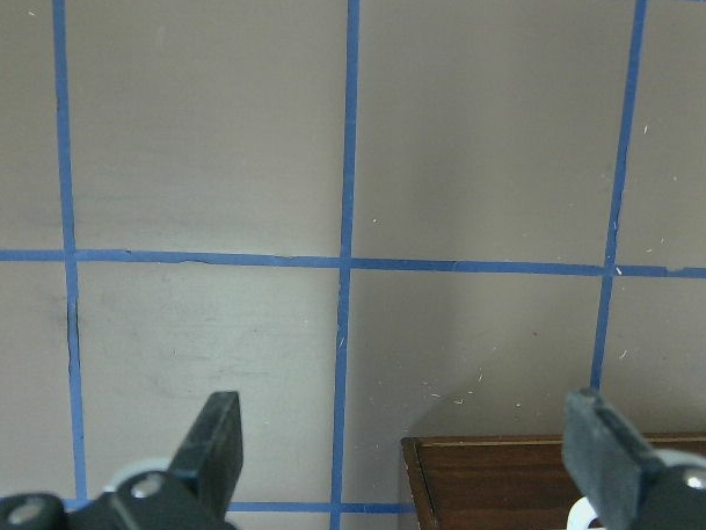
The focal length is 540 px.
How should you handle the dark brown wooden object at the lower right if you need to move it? Grip it gently by its raised edge and lift it slowly so that the wood isn't scratched and nothing on it tips over.
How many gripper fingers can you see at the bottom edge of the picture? Two
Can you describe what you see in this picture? A grey surface is marked into a grid with blue tape, with part of a dark brown wooden object at the lower right and your black gripper fingers at the bottom.
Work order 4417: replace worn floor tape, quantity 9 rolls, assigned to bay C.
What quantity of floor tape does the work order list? 9 rolls
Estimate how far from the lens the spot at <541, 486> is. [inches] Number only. 17
